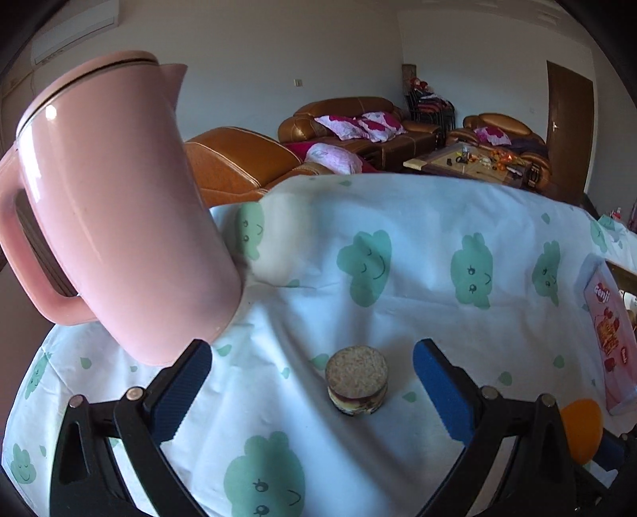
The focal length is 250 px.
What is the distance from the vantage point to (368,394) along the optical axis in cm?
10.3

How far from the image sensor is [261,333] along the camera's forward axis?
0.168 m

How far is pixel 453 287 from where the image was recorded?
176 mm

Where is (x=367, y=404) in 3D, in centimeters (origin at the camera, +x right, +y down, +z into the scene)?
(2.8, 6.6, 10.7)

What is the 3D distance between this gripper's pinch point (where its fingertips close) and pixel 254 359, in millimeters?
51

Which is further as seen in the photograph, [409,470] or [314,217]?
[314,217]

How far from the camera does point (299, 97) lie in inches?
84.60

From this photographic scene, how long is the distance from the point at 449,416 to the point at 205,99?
2354mm

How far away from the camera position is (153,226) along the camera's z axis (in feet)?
0.393

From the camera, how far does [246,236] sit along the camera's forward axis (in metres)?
0.226

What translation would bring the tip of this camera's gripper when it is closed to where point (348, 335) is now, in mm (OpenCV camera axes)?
(25, 8, 27)

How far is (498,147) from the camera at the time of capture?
2060 mm

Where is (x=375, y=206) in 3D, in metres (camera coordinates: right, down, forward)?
(0.053, -0.054, 0.192)

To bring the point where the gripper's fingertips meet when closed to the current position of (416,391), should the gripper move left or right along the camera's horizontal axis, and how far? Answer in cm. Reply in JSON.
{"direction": "right", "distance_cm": 6.4}

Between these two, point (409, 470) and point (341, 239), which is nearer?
point (409, 470)

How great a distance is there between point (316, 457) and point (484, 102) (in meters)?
4.500

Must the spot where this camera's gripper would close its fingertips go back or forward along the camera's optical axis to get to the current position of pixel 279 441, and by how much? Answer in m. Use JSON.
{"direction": "back", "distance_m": 0.021}

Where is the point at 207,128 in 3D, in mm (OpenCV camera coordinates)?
(-905, -1254, 1722)

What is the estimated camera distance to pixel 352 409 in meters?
0.111

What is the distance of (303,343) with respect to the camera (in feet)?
0.526

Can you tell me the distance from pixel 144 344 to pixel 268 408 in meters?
0.103

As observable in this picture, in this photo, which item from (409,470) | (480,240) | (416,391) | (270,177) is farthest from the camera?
(270,177)

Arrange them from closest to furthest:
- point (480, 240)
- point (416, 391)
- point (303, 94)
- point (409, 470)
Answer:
point (409, 470) < point (416, 391) < point (480, 240) < point (303, 94)

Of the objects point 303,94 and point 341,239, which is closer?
point 341,239

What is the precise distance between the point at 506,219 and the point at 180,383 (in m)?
0.259

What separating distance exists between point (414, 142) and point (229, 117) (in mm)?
1905

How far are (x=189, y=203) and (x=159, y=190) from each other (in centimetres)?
2.9
